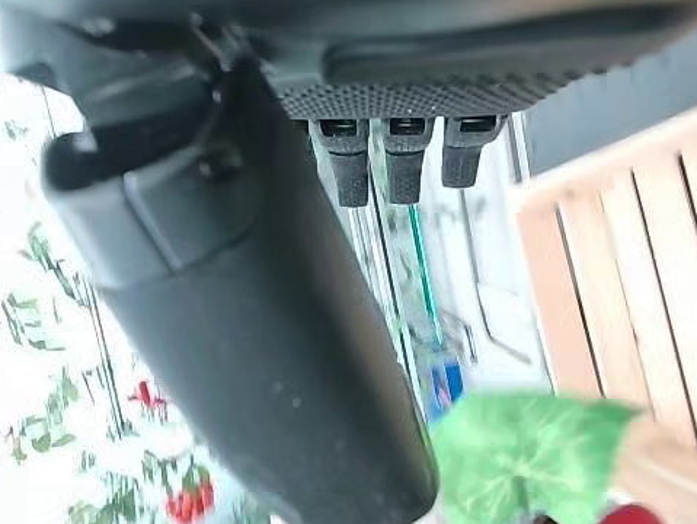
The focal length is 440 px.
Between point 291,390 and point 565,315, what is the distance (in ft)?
1.716

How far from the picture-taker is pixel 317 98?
0.235ft

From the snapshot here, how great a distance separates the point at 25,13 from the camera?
0.046 metres

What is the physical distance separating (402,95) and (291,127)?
0.029 metres

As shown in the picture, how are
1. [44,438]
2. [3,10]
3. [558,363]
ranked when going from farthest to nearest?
1. [44,438]
2. [558,363]
3. [3,10]

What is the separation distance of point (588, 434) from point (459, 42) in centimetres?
14.4

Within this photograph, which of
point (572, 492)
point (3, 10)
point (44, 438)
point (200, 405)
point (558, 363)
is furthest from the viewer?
point (44, 438)

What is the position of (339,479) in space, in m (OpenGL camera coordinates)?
(-0.002, -0.039, -0.079)

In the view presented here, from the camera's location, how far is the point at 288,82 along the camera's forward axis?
0.202 feet

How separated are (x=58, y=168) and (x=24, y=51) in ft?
0.042

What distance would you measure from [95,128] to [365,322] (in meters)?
0.048

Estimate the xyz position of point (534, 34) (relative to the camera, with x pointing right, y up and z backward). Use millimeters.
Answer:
(21, 26, -49)

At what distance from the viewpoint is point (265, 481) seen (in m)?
0.076

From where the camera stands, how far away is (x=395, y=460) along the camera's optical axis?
0.084 meters

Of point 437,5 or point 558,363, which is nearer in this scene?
point 437,5

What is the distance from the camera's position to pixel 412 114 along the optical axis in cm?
9.4

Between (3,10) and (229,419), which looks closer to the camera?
(3,10)

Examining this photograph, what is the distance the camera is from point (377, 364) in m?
0.077

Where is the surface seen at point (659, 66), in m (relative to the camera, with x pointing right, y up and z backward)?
(0.305, 0.193, -0.425)

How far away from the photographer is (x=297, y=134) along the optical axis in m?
0.063

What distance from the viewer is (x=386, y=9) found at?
1.82 inches

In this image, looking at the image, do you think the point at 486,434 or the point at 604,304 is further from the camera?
the point at 604,304

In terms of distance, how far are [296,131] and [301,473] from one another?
0.057 m
